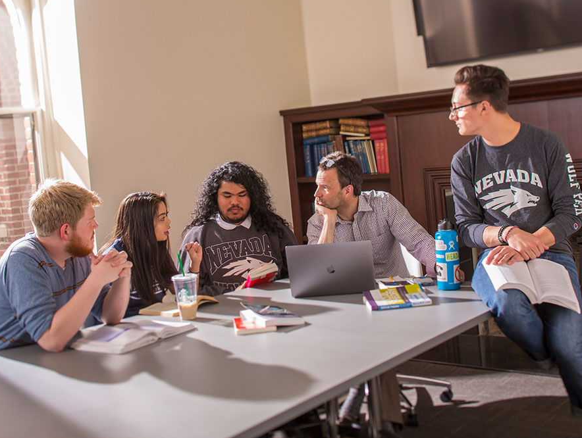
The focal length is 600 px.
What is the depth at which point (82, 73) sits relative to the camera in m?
3.21

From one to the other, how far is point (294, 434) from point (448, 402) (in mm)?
853

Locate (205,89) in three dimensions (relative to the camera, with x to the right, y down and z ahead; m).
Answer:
(-0.56, -0.85, 3.94)

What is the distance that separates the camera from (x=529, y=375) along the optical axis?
2.80 meters

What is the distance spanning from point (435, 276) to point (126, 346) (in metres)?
1.22

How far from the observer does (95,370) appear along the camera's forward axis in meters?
1.41

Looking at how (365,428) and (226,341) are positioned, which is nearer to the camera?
(226,341)

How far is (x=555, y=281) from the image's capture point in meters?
1.86

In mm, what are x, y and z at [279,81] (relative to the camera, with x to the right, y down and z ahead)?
(-86, -1029, 4494)

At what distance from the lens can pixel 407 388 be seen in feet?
8.78

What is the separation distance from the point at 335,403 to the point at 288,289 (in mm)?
535

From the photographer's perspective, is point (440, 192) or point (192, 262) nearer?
point (192, 262)

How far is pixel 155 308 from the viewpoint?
1989 mm

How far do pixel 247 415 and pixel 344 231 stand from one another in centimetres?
167

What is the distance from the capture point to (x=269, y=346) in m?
1.50

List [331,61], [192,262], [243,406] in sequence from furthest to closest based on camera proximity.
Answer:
[331,61]
[192,262]
[243,406]

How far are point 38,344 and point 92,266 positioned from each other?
26cm

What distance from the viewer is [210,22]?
3.99 metres

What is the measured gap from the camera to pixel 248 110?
4.26m

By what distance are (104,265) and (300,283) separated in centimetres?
65

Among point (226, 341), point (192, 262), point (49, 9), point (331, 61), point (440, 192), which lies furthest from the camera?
point (331, 61)

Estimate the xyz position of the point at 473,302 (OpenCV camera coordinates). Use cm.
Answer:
(55, 25, 181)
